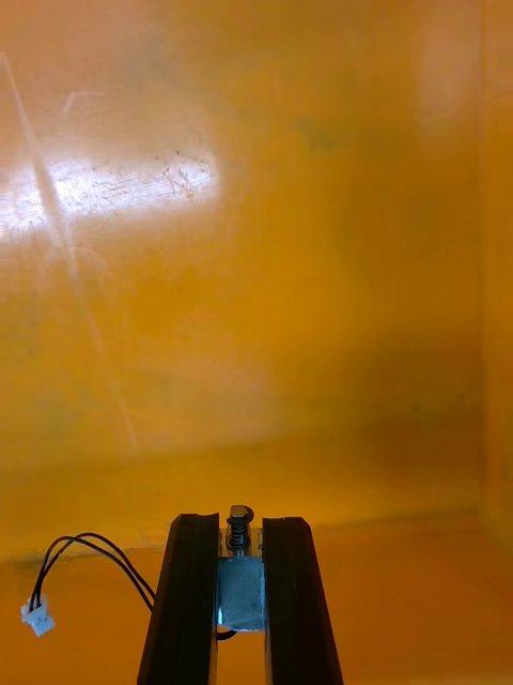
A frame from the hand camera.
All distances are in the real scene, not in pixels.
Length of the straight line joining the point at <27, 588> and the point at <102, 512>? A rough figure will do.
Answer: 53 mm
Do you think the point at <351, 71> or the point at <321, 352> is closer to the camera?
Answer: the point at <351, 71>
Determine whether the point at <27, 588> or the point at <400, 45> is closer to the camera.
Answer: the point at <400, 45>
